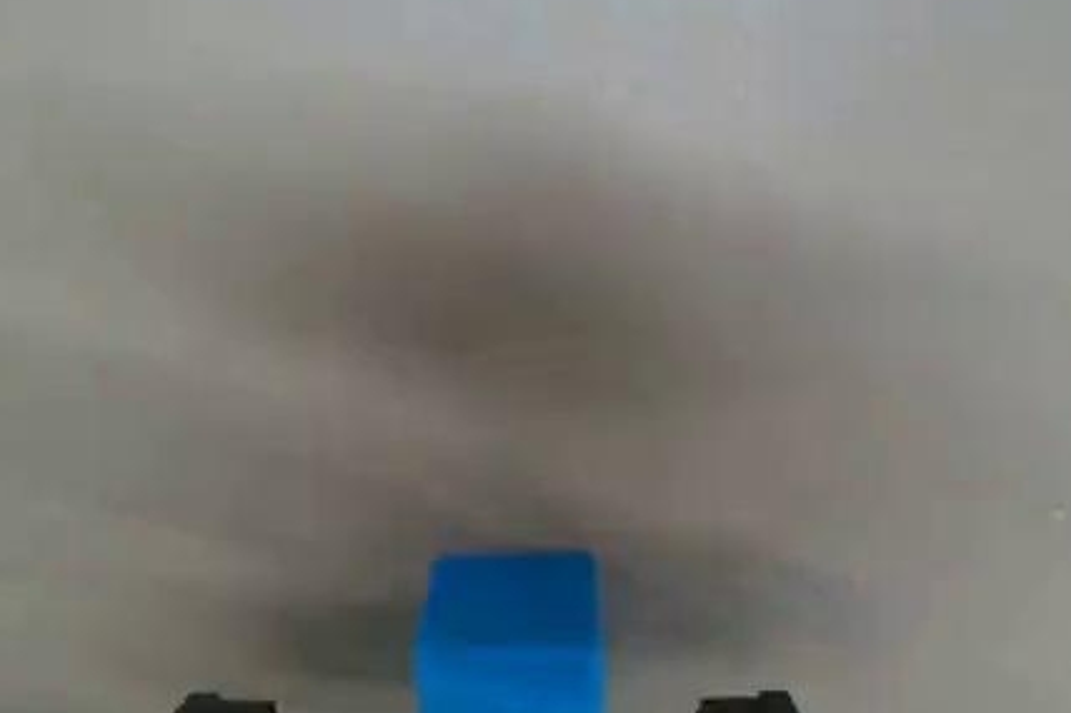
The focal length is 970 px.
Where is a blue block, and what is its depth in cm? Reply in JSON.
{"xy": [516, 674], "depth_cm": 17.5}
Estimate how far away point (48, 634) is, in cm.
21.2
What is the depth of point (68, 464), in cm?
19.8
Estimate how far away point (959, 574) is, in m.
0.208
